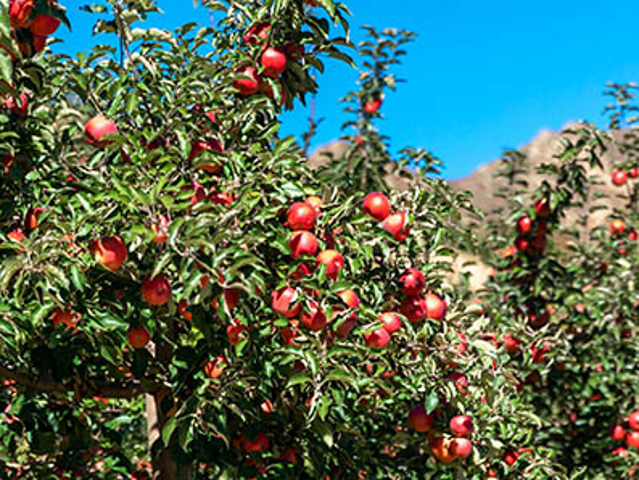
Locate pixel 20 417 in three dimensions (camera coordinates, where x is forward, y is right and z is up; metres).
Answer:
(3.19, -1.11, -0.66)

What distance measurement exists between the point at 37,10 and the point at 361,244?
139 cm

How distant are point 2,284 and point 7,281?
0.05 ft

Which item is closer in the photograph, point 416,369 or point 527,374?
point 416,369

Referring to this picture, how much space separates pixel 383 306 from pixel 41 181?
139 centimetres

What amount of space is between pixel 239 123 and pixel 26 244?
3.69 ft

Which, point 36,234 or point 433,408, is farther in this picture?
point 433,408

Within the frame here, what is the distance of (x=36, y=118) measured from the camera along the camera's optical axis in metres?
3.07

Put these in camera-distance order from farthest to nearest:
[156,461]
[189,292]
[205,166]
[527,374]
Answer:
[527,374] > [156,461] > [205,166] > [189,292]

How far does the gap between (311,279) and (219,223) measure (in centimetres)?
41

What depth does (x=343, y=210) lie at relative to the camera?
10.2 feet

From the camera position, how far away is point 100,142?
2.89 meters

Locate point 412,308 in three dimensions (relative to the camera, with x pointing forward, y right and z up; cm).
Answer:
(352, 37, -27)

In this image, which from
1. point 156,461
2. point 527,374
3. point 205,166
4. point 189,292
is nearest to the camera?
point 189,292

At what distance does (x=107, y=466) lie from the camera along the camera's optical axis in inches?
150

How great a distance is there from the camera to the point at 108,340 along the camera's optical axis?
2869 mm

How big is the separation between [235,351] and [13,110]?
112 centimetres

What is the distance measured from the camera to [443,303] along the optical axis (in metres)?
3.57

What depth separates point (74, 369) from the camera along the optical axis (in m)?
3.28

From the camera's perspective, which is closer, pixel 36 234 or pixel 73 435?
pixel 36 234

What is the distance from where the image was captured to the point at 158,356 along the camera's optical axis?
3.43m

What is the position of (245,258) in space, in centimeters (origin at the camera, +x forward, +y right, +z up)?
(261, -22, -6)

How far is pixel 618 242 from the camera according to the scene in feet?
21.3
